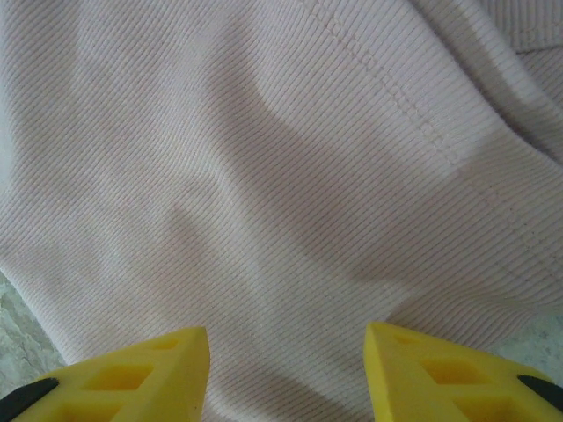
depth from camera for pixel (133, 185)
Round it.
12 cm, roughly.
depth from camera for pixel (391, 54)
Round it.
9 cm, roughly.
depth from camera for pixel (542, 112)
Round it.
8 cm, roughly.
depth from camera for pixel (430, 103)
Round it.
9 cm, roughly.
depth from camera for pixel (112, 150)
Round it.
12 cm, roughly.
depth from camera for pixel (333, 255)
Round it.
10 cm, roughly.
